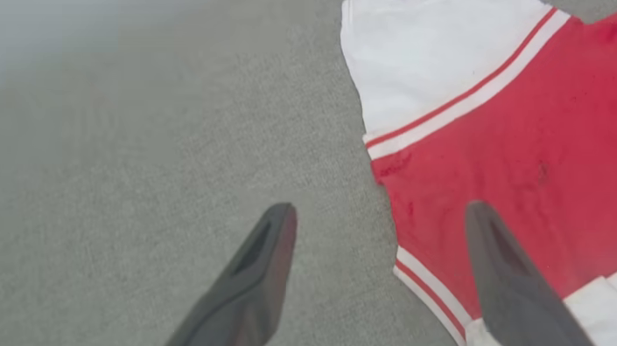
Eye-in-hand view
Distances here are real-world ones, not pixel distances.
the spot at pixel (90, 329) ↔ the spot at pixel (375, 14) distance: 11.1 in
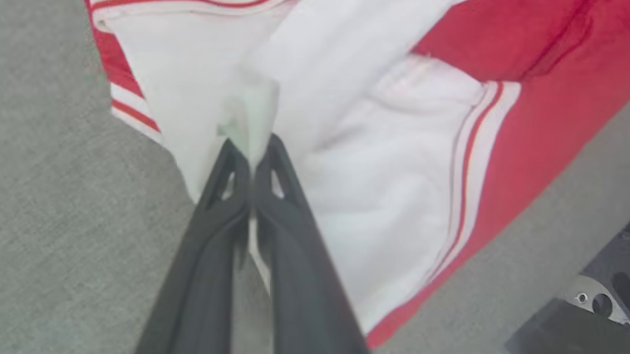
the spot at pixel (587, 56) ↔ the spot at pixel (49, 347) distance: 12.6 in
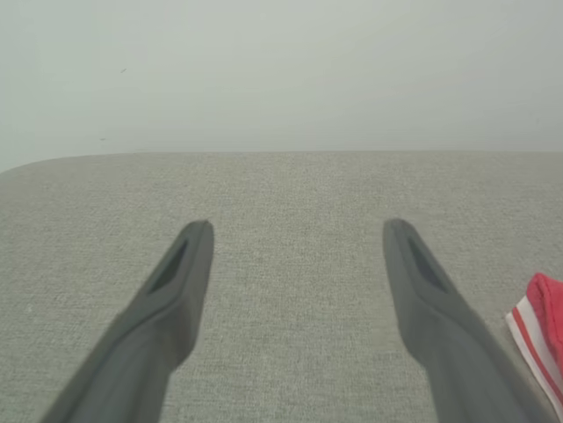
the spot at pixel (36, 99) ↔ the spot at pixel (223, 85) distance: 12.6 in
